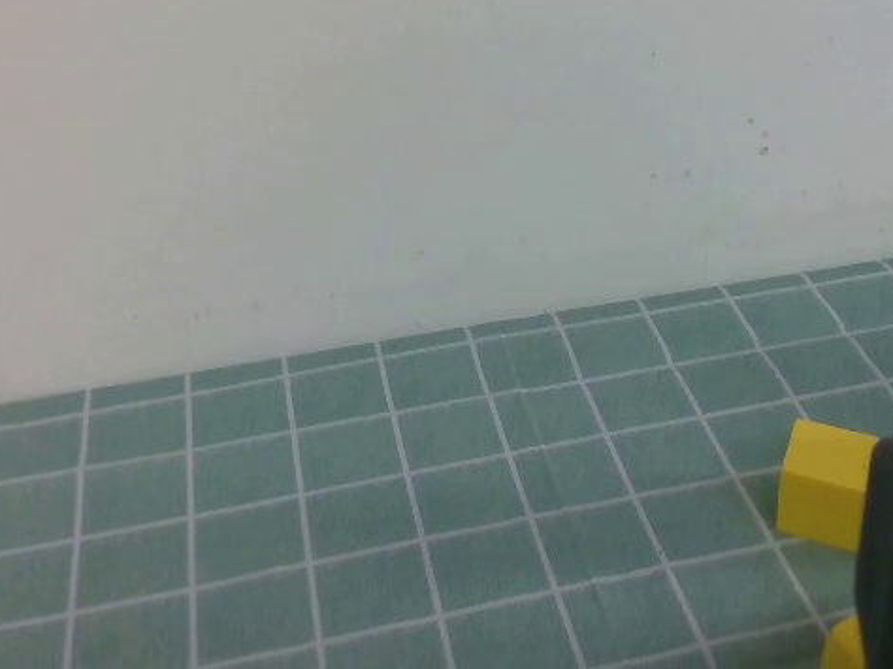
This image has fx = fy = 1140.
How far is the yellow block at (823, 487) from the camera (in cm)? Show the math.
Real size ≈ 5.1 cm
Endpoints: (815, 539), (833, 427)
Apparent size = sqrt((833 - 815)^2 + (539 - 427)^2) = 113 px
Depth = focal length * real size / apparent size = 1140 * 5.1 / 113 = 51.5 cm
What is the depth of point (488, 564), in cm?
52.6
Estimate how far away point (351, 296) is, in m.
0.66
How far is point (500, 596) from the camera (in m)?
0.51
